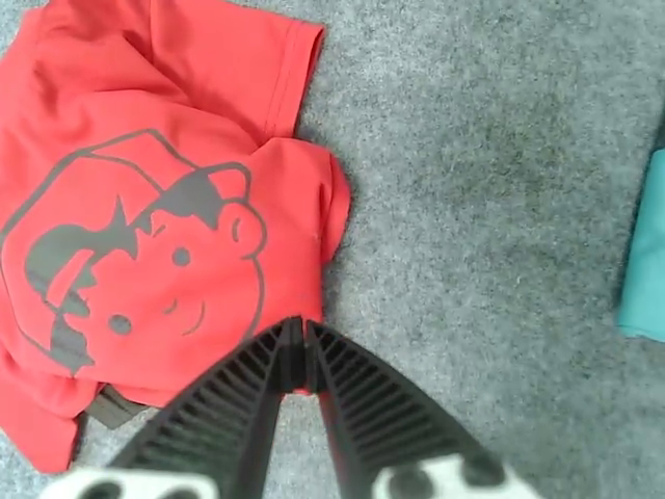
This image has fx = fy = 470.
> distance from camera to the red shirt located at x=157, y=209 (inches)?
8.6 in.
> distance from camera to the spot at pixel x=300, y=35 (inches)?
9.7 in.
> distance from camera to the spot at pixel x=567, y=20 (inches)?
9.8 in.
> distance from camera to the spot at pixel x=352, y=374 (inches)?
4.2 in.
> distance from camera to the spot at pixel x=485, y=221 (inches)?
10.1 in.
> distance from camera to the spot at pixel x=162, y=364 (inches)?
8.6 in.
